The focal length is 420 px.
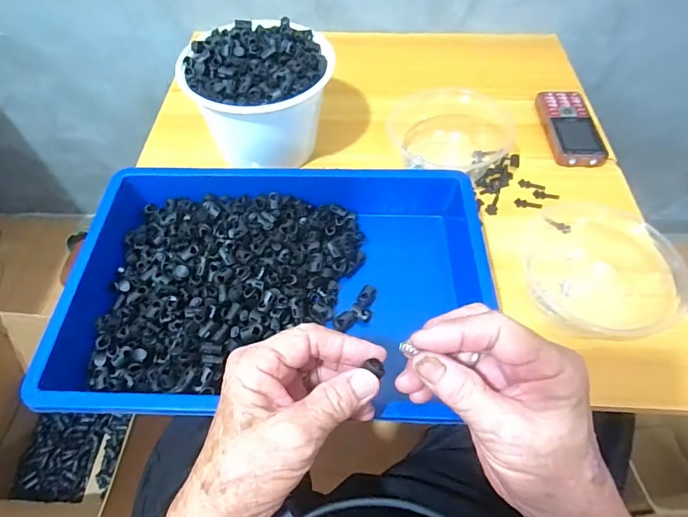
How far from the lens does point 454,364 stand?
0.25 metres

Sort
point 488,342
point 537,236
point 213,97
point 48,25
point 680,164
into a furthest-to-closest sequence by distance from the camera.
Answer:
1. point 680,164
2. point 48,25
3. point 537,236
4. point 213,97
5. point 488,342

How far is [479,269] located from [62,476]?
0.83m

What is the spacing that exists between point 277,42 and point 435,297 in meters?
0.33

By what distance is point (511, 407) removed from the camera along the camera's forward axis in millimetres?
233

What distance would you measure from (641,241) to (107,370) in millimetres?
528

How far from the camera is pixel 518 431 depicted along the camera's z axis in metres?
0.23

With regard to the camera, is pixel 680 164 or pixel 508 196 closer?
pixel 508 196

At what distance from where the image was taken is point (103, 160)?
3.051 feet

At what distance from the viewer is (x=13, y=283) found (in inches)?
39.71

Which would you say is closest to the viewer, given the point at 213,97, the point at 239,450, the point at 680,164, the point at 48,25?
the point at 239,450

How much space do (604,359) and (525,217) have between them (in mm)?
168

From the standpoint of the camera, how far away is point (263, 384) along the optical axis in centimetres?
23.7

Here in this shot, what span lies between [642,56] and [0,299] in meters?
1.43

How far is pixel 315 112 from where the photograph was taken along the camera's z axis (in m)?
0.48

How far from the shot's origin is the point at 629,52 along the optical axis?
0.74 metres

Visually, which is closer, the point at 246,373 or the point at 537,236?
the point at 246,373

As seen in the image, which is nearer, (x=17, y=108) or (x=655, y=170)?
(x=17, y=108)

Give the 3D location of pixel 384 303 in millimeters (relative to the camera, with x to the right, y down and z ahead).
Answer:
(40, 45, 422)

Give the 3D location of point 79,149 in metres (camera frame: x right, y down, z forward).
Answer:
(-0.588, -0.243, 0.914)

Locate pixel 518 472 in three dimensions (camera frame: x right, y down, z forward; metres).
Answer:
(0.091, 0.111, 0.224)

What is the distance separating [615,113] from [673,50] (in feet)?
0.40

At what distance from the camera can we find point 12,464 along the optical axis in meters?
0.73
